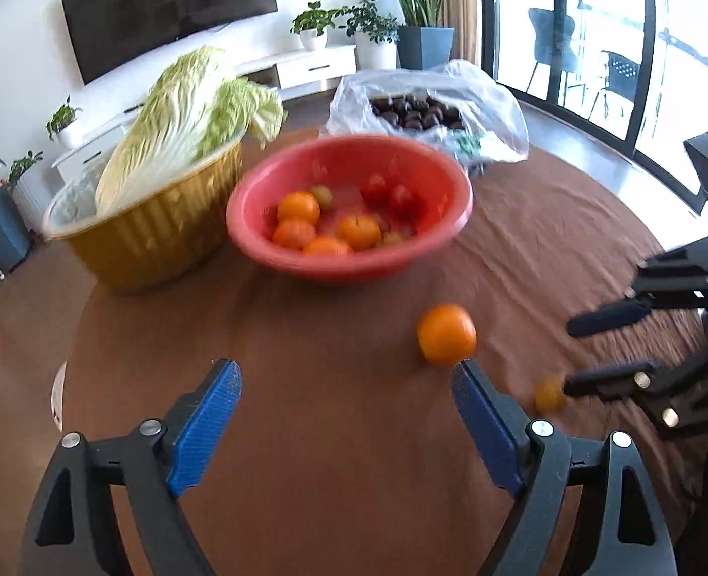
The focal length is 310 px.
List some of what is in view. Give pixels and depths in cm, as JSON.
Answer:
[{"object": "red basin", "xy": [258, 239], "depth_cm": 19.9}]

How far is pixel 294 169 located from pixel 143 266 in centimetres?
16.9

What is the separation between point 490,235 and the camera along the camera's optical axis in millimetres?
263

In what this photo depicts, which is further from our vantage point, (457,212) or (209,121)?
(209,121)

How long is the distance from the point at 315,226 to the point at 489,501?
25.0 cm

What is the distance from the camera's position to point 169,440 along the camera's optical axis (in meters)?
0.062

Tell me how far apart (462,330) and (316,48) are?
206.3 cm

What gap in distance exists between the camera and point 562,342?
0.613ft

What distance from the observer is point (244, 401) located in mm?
182

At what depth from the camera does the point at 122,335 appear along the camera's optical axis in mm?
220

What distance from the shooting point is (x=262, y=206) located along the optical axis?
258 mm

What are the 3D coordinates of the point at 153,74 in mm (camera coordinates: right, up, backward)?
(-1260, 1347, -1307)

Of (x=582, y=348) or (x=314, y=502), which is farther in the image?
(x=582, y=348)

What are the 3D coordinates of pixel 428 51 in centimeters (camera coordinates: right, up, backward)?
(52.8, 162.5, -164.9)

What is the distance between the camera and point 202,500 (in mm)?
138

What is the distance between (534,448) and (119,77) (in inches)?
90.71

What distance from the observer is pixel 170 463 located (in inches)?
2.24

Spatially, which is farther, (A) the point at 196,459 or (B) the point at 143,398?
(B) the point at 143,398
